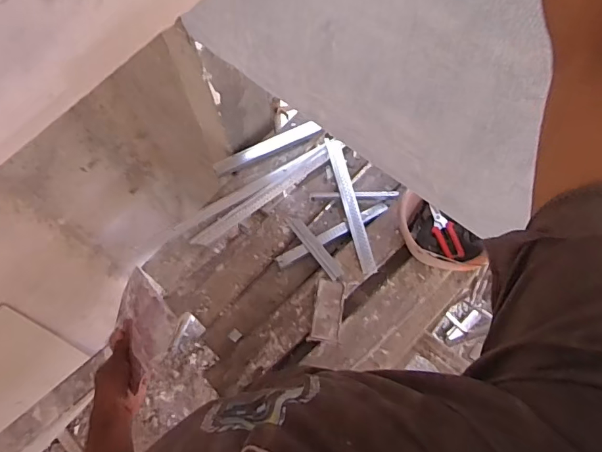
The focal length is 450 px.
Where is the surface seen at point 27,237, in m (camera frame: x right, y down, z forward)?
(-1.107, 0.047, 1.816)

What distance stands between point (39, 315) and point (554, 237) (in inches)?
91.44

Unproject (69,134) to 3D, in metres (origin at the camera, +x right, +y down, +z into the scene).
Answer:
(-0.843, -0.335, 1.636)

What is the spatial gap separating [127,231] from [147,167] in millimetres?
360

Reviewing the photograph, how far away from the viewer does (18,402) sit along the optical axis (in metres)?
2.124

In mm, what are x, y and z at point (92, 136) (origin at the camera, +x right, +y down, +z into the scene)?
(-801, -343, 1728)

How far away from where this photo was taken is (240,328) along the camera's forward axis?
3.851 ft

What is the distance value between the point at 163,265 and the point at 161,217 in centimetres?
117.0

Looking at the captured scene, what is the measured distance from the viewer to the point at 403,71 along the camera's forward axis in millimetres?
553

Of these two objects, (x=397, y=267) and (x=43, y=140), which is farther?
(x=43, y=140)

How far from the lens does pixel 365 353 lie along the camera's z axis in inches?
43.70

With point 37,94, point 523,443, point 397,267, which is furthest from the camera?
point 397,267

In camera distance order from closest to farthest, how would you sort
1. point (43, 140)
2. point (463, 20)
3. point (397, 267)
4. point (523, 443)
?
point (523, 443), point (463, 20), point (397, 267), point (43, 140)

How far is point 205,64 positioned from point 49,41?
2.189ft

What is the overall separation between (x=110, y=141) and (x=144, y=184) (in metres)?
0.388

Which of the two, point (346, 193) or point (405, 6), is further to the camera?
point (346, 193)

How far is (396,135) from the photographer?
0.668 m

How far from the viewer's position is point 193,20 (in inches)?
33.60

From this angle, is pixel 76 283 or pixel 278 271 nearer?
pixel 278 271

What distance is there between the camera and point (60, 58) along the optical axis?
375mm

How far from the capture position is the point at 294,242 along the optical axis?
126.8cm

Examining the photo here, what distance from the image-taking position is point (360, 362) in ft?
3.620

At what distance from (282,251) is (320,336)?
0.267m
